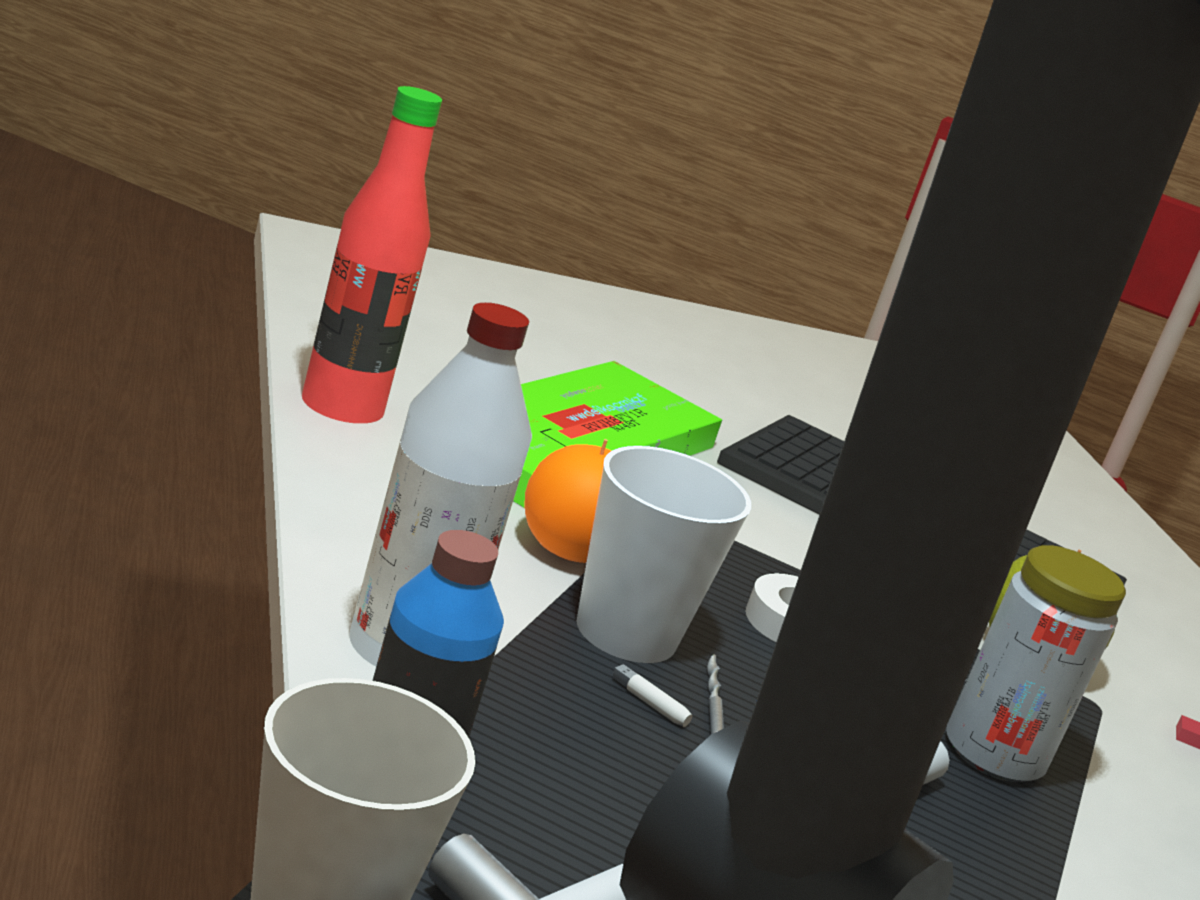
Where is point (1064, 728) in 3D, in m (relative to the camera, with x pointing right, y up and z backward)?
(0.272, -0.163, -0.998)

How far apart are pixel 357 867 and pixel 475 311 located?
306 mm

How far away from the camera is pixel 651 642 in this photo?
1.00 m

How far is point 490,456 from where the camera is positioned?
0.87 meters

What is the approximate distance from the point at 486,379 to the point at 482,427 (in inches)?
0.97

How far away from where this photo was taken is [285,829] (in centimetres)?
67.6

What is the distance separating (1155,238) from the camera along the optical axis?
2308mm

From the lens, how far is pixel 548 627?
1.02 meters

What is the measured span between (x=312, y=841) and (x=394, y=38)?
2927mm

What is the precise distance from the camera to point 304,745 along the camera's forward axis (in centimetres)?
72.8

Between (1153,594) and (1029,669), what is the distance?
402mm

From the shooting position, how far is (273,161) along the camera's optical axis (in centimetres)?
358.8

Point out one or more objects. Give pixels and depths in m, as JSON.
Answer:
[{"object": "bottle", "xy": [446, 628], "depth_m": 0.813}]

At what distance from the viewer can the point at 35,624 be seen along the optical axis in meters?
2.15

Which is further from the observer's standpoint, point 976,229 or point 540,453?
point 540,453

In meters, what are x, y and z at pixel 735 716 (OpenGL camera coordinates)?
(0.078, -0.154, -0.987)

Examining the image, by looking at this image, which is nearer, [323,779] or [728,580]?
[323,779]

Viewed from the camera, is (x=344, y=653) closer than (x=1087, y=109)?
No
